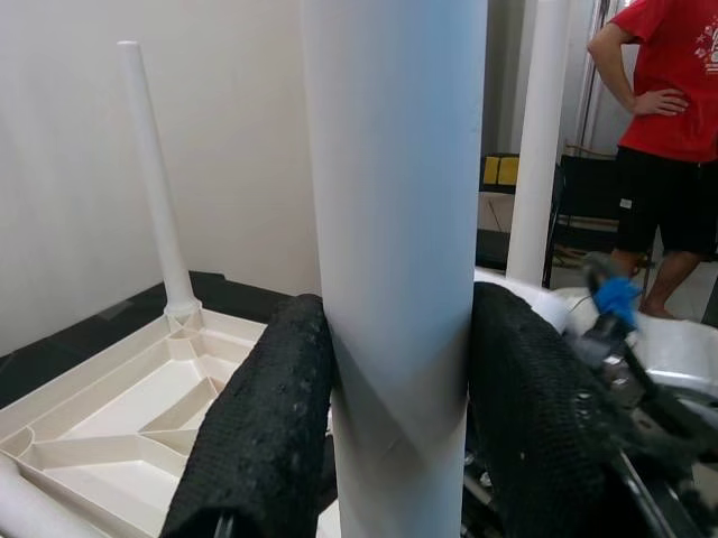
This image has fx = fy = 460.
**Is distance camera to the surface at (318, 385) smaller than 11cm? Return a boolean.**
true

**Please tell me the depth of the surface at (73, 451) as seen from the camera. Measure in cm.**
43.6cm

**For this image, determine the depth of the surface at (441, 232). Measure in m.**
0.076m

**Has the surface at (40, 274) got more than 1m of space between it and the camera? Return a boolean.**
false

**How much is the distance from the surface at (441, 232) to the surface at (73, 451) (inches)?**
19.6in

